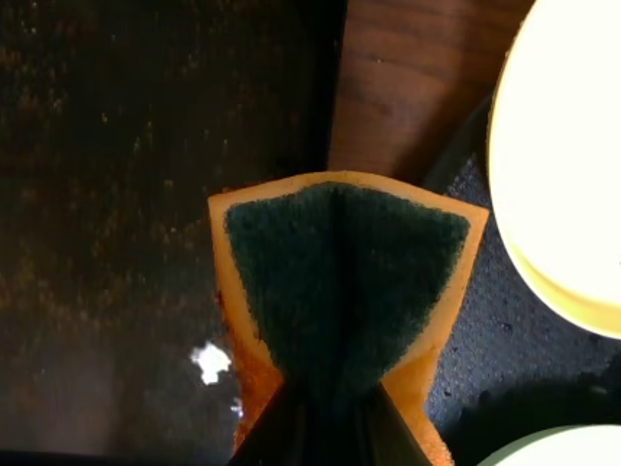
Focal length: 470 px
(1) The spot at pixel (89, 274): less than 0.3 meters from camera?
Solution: yes
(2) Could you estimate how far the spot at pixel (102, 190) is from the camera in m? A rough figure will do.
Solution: 0.21 meters
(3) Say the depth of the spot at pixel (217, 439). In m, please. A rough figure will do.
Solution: 0.23 meters
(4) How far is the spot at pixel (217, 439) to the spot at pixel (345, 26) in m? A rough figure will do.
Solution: 0.20 meters
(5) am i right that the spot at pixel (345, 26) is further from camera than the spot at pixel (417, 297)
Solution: yes
